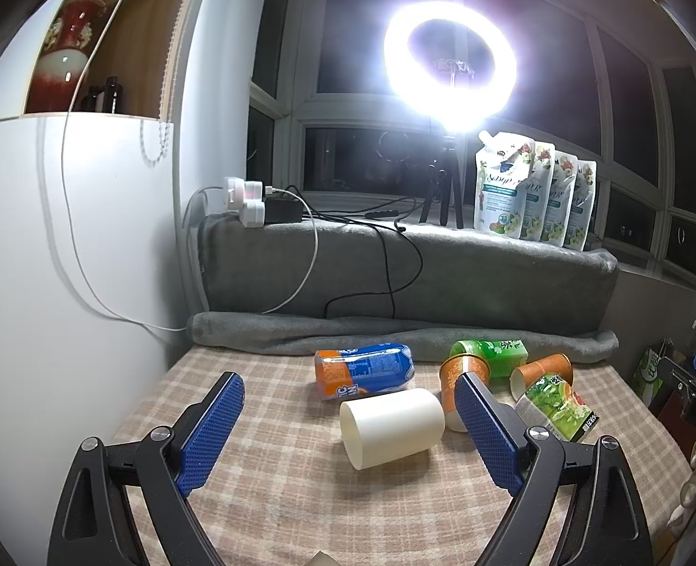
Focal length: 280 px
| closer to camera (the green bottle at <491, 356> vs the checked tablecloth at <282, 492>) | the checked tablecloth |
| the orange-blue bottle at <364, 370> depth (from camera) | 33.2 cm |
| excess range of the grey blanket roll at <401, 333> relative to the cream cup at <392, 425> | 19.3 cm |
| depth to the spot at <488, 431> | 7.5 cm |
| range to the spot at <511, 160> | 46.5 cm |
